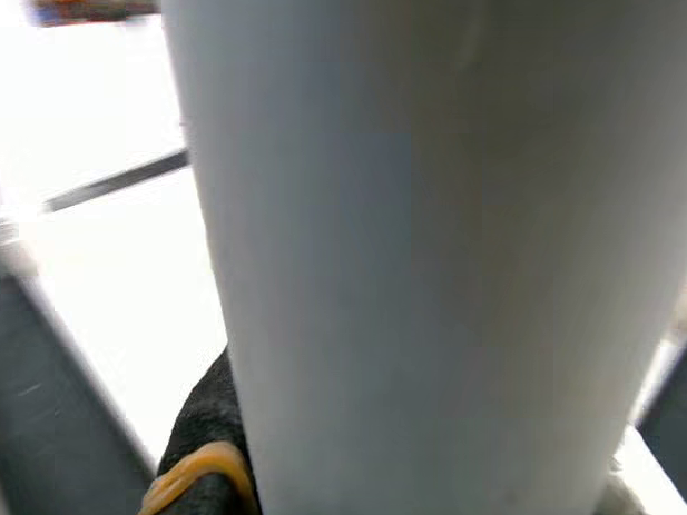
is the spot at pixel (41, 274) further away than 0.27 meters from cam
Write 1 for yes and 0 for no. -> 1
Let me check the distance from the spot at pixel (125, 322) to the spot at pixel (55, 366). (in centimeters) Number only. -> 5.4
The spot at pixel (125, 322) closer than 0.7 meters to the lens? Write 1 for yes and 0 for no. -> 1
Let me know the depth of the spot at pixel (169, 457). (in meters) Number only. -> 0.062
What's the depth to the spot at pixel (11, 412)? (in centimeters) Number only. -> 27.3
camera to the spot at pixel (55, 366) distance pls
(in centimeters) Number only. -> 30.2
